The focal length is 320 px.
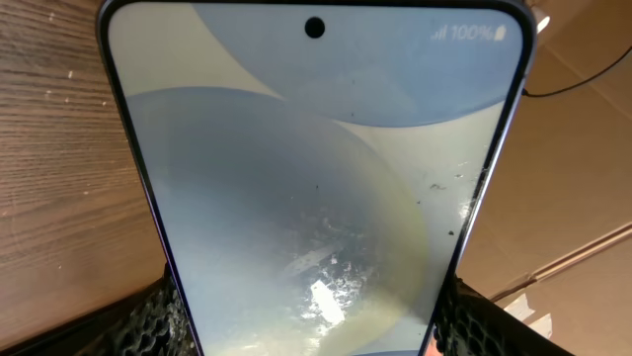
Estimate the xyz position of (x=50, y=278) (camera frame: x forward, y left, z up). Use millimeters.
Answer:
(218, 182, -68)

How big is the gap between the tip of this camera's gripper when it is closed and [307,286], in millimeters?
10

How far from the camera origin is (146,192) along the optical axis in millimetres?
71

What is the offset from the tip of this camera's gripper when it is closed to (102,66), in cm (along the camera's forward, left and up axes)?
(2.6, 8.1, 7.6)

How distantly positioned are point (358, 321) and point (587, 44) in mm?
928

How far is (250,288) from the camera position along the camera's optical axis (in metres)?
0.09

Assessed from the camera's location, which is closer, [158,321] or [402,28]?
[402,28]

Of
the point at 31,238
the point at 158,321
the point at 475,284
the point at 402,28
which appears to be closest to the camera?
the point at 402,28

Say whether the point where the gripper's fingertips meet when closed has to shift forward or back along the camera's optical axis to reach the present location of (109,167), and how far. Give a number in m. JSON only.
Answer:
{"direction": "forward", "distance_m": 0.072}

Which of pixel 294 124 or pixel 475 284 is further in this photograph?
pixel 475 284

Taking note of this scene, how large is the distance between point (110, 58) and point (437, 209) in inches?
2.88

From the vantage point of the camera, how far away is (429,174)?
0.227 feet

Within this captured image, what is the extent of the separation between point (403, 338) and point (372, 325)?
0.038ft

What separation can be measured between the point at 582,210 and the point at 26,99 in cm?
99.9

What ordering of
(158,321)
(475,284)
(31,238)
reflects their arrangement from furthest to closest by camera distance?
(475,284) → (31,238) → (158,321)

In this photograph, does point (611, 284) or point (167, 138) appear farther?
point (611, 284)

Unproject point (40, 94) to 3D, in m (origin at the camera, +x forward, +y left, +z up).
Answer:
(0.115, 0.100, 0.030)

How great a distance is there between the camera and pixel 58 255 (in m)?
0.20

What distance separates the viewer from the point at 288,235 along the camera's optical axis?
0.255 feet

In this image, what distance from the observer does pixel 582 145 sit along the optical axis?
75.0cm

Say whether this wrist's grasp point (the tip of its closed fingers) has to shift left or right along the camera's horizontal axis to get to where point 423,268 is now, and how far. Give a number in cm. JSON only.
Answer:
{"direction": "right", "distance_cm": 2.8}

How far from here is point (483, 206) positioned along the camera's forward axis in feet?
2.91

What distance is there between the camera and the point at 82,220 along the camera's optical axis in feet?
0.62

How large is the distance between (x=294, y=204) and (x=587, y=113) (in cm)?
92.9

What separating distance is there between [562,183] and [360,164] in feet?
3.05

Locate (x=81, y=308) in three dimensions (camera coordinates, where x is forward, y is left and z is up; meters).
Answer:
(0.290, 0.215, -0.118)

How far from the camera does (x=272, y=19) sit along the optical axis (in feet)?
0.18
